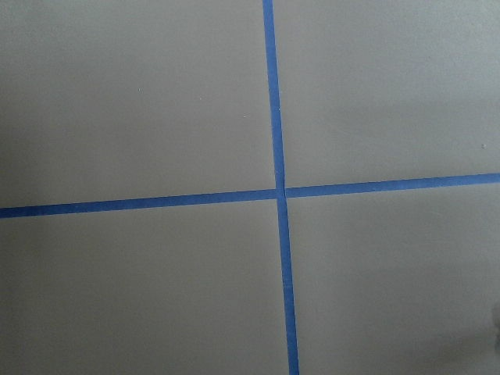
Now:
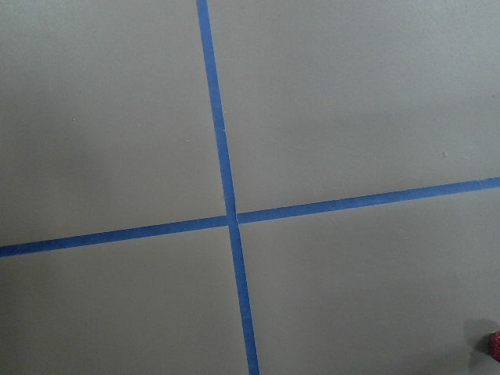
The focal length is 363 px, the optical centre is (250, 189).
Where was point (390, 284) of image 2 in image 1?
[425, 265]
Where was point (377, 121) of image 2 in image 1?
[422, 110]
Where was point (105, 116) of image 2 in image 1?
[168, 88]
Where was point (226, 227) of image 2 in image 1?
[275, 200]
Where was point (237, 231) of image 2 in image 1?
[284, 204]
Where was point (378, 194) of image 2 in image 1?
[419, 179]
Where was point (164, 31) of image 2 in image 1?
[229, 13]
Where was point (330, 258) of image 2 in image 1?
[371, 236]
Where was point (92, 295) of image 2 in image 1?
[143, 256]
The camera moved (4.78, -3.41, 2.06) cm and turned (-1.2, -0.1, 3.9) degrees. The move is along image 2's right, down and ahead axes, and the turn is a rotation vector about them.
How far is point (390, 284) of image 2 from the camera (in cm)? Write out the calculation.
Same point in image 1: (425, 265)
Lens distortion: small
With the camera's turn undone = (425, 265) rotated by (1.2, 0.1, -3.9) degrees = (430, 245)
Shift in x = 430 − 390 = 40 px
Pixels from centre = 430 − 250 = 180 px
Depth = (focal length × move right − pixels from centre × move ahead) ÷ shift = (363 × 4.78 − 180 × 2.06) ÷ 40 = (1735.14 − 370.8) ÷ 40 = 1364.34 ÷ 40 = 34.1 cm
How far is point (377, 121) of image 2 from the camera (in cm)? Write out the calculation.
Same point in image 1: (422, 110)
Lens distortion: small
With the camera's turn undone = (422, 110) rotated by (1.2, 0.1, -3.9) degrees = (418, 90)
Shift in x = 418 − 377 = 41 px
Pixels from centre = 418 − 250 = 168 px
Depth = (focal length × move right − pixels from centre × move ahead) ÷ shift = (363 × 4.78 − 168 × 2.06) ÷ 41 = (1735.14 − 346.08) ÷ 41 = 1389.06 ÷ 41 = 33.9 cm
